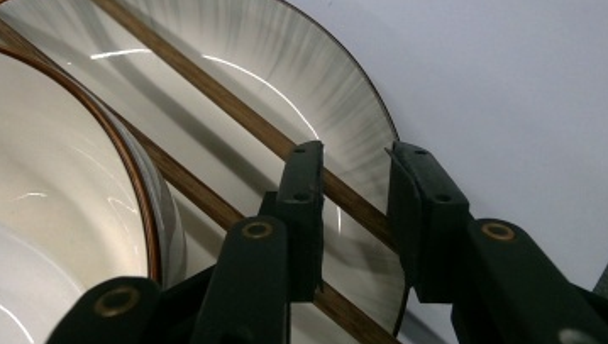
How far away does point (x=215, y=34) sit from the point where this was shot? Tell me briefly.
14.3 cm from the camera.
Compute the depth of the spot at (x=34, y=177) in camera coordinates. Tell me briefly.
About 12.4 cm from the camera.
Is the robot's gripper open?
Yes, there is a gap between the gripper's two jaws.
How far is the plate at (x=246, y=49) from where the picture was taken? Tell me briefly.
About 14.3 cm from the camera.
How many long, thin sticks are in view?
There are two long, thin sticks in view.
Next, the distance between point (x=285, y=116) and the plate at (x=246, y=49). Tell me briefly.
3.0 cm or so.
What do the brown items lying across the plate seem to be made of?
They seem to be made of wood.
